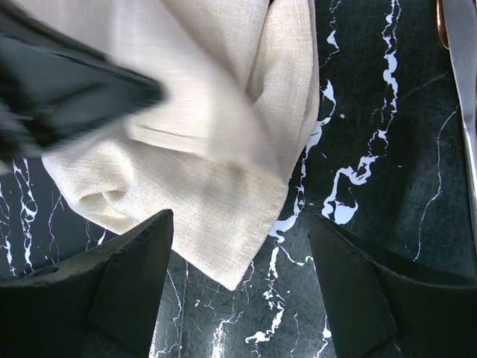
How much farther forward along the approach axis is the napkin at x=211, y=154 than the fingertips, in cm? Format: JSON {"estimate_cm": 6}
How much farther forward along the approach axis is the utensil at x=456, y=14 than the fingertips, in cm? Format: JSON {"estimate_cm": 9}
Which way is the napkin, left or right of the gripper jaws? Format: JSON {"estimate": "left"}
